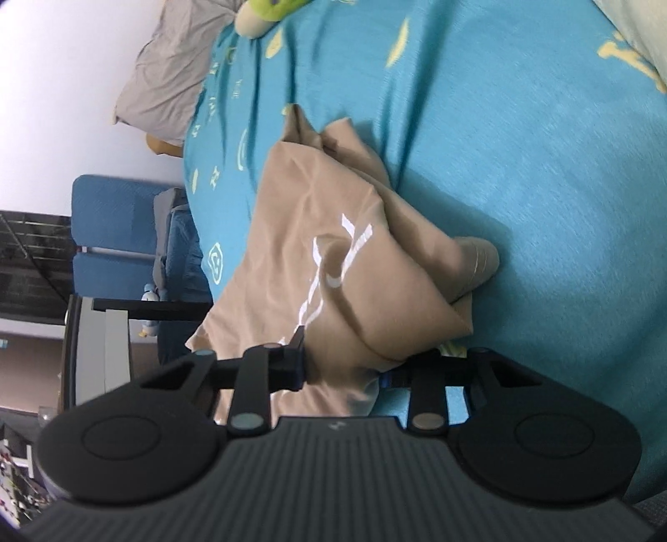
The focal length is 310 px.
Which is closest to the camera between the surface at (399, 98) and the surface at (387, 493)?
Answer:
The surface at (387, 493)
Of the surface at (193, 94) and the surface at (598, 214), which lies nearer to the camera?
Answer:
The surface at (598, 214)
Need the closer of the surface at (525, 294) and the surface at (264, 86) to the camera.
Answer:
The surface at (525, 294)
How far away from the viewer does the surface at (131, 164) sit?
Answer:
About 43.8 inches
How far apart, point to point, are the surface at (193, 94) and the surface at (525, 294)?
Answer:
About 43.0 inches
